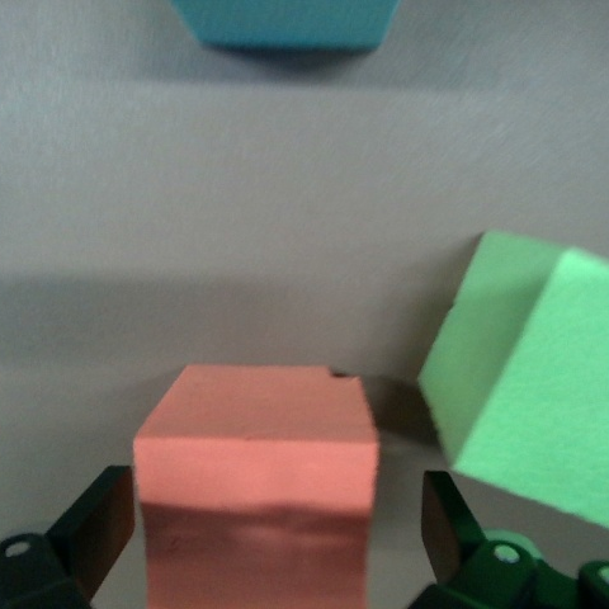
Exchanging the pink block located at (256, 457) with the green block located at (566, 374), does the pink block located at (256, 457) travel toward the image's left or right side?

right

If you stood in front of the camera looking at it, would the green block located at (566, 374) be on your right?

no

